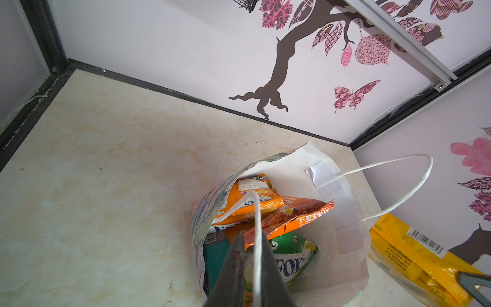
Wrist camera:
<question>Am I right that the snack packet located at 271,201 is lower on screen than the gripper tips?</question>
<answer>no</answer>
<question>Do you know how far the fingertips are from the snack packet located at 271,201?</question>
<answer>approx. 12.6 cm</answer>
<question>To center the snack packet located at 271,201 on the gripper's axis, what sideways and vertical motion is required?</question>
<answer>right by 3.2 cm, then down by 6.7 cm</answer>
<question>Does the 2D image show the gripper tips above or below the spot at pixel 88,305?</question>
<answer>above</answer>
